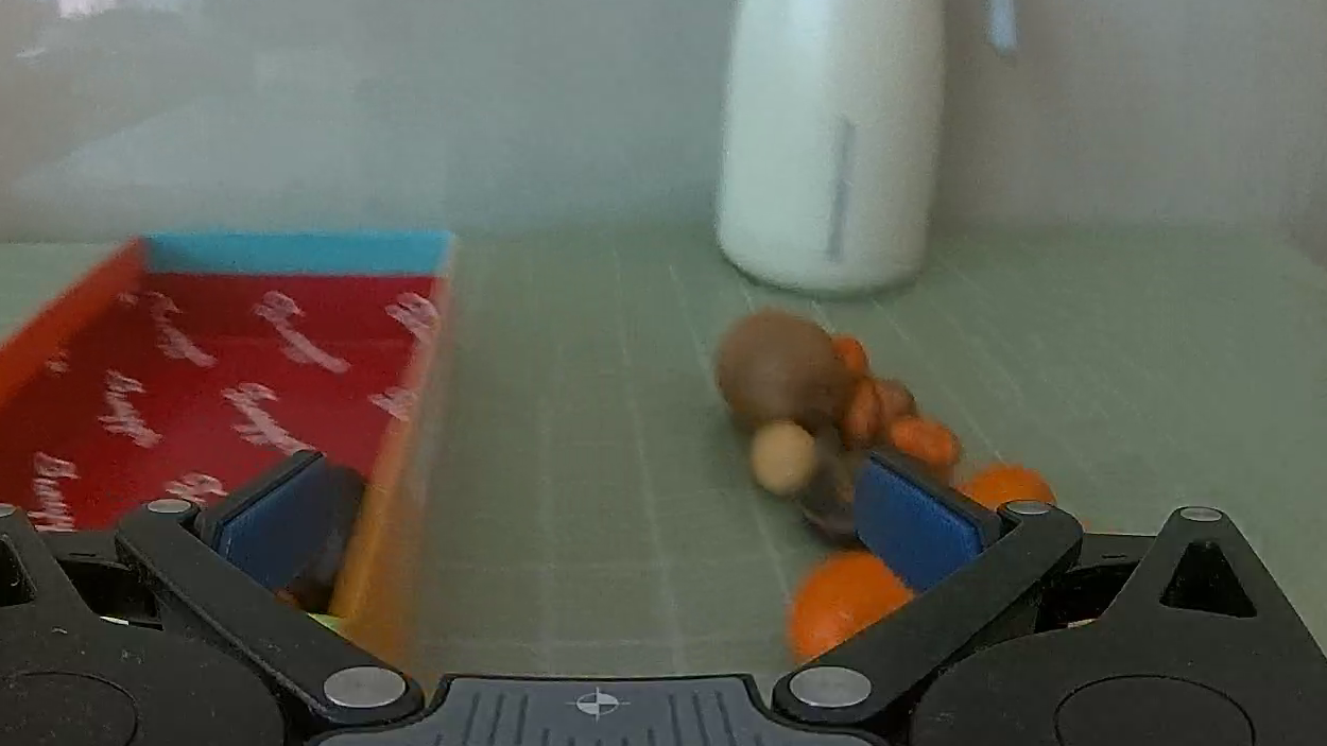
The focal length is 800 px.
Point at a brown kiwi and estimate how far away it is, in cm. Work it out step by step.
Pixel: (778, 365)
Opposite edges: (715, 366), (853, 373)
Span in the image = √((853 - 715)² + (373 - 366)²) = 138 px
True span ≈ 5.4 cm
Depth = focal length · true span / span in the image = 800 · 5.4 / 138 = 31.3 cm
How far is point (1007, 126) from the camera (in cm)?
52.9
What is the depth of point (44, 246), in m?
0.483
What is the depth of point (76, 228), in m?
0.533
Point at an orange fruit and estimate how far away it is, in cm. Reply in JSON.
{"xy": [849, 590], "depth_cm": 18.5}
